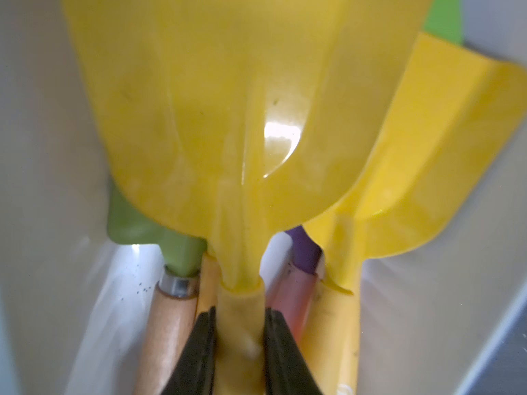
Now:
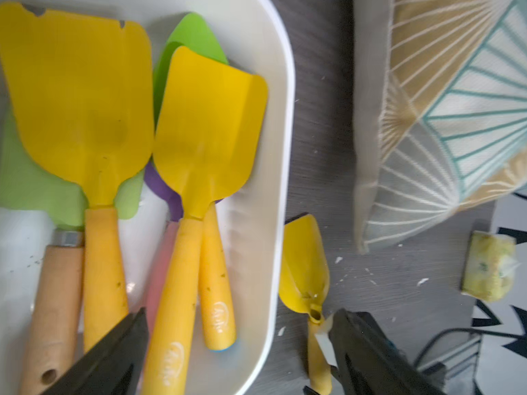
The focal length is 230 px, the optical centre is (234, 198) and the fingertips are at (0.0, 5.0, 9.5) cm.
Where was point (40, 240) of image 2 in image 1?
[150, 268]
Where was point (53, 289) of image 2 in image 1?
[162, 343]
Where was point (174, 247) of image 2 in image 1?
[305, 316]
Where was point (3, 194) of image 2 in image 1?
[116, 230]
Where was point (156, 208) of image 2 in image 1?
[277, 240]
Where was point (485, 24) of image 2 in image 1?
out of view
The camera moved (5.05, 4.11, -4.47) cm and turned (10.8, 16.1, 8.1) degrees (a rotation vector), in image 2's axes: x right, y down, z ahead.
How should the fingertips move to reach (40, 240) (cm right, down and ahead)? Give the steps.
Same point in image 1: (150, 268)
Lens distortion: small
Without the rotation = (150, 268) rotated by (-10.8, -16.1, -8.1) degrees = (71, 356)
Shift in y = 356 − 240 = 116 px
Pixels from centre = 356 − 198 = 158 px
Depth = (focal length × move down − pixels from centre × move ahead) ÷ shift = (230 × 4.11 − 158 × (-4.47)) ÷ 116 = (945.3 − (-706.26)) ÷ 116 = 1651.56 ÷ 116 = 14.2 cm
Right of the camera = (x − centre x) × depth ÷ focal length = (40 − 234) × 14.2 ÷ 230 = -12.0 cm
Down from the camera = (y − centre y) × depth ÷ focal length = (240 − 198) × 14.2 ÷ 230 = 2.6 cm
Offset = (right, down, depth) − fingertips = (-12.0, 2.6, 14.2) − (0.0, 5.0, 9.5) = (-12.0, -2.4, 4.7) cm
Between the fingers? no
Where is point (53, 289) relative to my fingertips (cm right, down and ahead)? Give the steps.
Same point in image 1: (162, 343)
Lens distortion: small
Without the rotation = (162, 343) rotated by (-10.8, -16.1, -8.1) degrees = (94, 460)
Shift in y = 460 − 289 = 171 px
Pixels from centre = 460 − 198 = 262 px
Depth = (focal length × move down − pixels from centre × move ahead) ÷ shift = (230 × 4.11 − 262 × (-4.47)) ÷ 171 = (945.3 − (-1171.14)) ÷ 171 = 2116.44 ÷ 171 = 12.4 cm
Right of the camera ≈ -9.8 cm
Down from the camera ≈ 4.6 cm
Offset = (right, down, depth) − fingertips = (-9.8, 4.6, 12.4) − (0.0, 5.0, 9.5) = (-9.8, -0.4, 2.9) cm
Between the fingers? no
